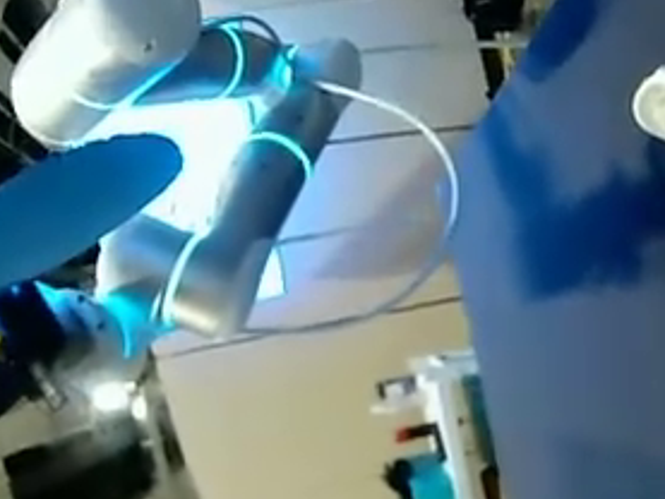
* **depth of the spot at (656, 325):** 386 mm
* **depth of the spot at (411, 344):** 2324 mm
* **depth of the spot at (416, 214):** 2321 mm
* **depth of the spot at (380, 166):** 2312 mm
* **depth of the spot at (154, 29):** 369 mm
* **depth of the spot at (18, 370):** 318 mm
